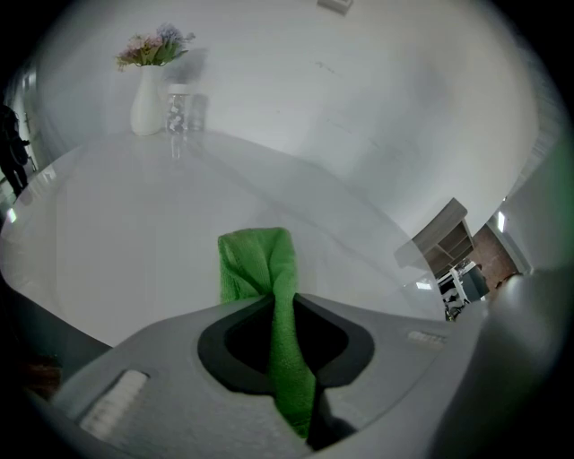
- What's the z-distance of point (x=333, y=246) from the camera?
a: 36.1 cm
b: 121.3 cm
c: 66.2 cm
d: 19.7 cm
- d
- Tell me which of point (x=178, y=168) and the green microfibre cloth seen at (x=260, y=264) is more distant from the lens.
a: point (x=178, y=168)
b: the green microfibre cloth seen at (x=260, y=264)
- a
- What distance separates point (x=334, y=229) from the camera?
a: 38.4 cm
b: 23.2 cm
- b
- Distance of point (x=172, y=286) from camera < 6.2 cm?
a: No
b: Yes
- a
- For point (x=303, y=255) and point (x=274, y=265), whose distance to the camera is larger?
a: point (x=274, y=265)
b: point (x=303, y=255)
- b
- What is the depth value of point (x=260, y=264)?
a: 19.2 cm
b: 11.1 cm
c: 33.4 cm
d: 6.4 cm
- b
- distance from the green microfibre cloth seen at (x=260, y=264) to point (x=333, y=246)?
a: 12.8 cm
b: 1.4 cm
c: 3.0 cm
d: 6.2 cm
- a
